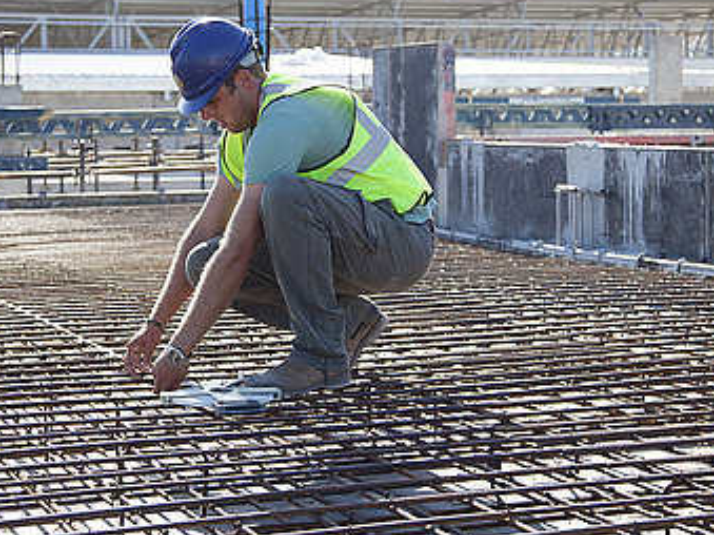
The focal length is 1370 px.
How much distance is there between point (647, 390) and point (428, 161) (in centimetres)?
623

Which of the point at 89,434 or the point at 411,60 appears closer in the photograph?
the point at 89,434

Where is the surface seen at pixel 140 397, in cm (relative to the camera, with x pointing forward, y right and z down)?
(467, -74, 44)

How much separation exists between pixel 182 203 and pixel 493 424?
10.8 meters

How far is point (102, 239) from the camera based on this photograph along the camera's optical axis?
1068 centimetres

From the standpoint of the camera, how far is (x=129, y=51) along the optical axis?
3788 cm

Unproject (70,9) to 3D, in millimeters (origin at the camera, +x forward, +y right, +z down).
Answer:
(42081, -8869, -7986)

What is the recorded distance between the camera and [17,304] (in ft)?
22.9

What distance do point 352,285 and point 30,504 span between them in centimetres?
144

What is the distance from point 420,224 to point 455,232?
596 centimetres

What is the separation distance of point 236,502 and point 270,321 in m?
1.43

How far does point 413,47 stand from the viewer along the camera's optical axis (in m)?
10.7

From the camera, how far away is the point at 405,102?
1103 centimetres

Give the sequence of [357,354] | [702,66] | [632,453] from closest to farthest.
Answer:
[632,453] → [357,354] → [702,66]

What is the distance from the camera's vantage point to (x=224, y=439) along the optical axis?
4.16 m

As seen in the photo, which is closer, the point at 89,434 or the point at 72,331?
the point at 89,434

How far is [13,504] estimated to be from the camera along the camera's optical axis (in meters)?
3.40

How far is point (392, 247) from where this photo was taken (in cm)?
445

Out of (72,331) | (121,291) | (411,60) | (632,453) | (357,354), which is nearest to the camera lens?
(632,453)

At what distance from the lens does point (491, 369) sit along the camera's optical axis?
5124 mm

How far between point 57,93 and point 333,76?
8116 millimetres

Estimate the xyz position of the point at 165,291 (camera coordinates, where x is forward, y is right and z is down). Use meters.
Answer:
(4.46, -0.62, 0.08)
